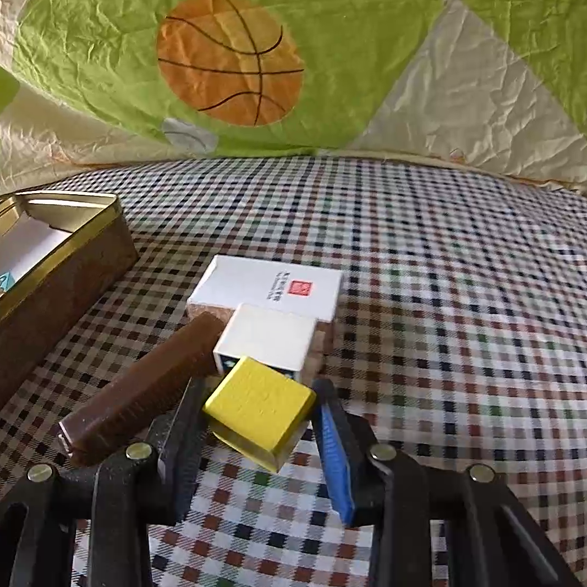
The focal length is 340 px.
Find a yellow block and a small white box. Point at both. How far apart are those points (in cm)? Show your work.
Yellow block: at (258, 411), depth ≈ 9.7 cm
Small white box: at (276, 339), depth ≈ 14.3 cm
Gap in the image plane ≈ 1.8 cm
Depth gap = 14.3 − 9.7 = 4.6 cm
Total distance = √(gap in the image plane² + depth gap²) = √(1.8² + 4.6²) = 4.9 cm
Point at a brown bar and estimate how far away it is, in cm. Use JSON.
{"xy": [151, 383], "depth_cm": 13.8}
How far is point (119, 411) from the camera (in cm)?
12.9
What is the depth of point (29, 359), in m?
0.171
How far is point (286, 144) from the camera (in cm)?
35.7
